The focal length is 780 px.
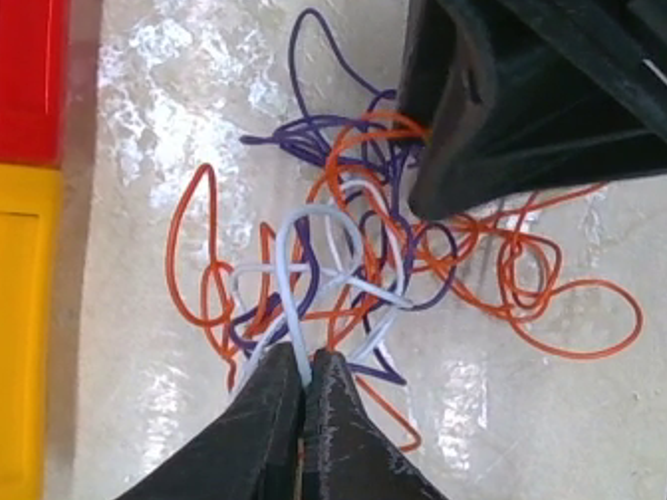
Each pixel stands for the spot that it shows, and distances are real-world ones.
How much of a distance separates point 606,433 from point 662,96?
17.1 cm

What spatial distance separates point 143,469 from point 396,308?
0.370 feet

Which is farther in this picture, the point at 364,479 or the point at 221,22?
the point at 221,22

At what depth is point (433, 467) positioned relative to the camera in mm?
298

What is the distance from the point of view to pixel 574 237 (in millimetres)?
293

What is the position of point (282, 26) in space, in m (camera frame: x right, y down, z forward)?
(-0.019, -0.082, 0.284)

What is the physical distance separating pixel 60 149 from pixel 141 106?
39mm

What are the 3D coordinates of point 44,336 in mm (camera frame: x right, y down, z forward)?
(-97, 29, 261)

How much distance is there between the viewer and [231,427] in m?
0.102

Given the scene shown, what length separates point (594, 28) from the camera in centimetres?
13.9

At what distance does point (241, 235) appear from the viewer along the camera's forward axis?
289 millimetres

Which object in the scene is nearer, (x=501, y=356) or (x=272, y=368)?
(x=272, y=368)

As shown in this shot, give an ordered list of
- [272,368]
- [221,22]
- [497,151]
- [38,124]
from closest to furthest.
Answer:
1. [272,368]
2. [497,151]
3. [38,124]
4. [221,22]

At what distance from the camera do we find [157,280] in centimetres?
28.9

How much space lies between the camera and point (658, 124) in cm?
17.1

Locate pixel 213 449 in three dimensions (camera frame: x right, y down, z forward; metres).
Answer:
(-0.015, 0.024, 0.095)

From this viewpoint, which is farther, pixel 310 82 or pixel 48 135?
pixel 310 82

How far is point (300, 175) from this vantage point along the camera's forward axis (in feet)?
0.945

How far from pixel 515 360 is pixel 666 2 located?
18.5cm

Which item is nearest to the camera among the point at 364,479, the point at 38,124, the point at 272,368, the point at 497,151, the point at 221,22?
the point at 364,479

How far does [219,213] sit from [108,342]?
63 millimetres

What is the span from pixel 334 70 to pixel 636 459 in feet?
0.623

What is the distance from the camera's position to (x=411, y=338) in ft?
0.963
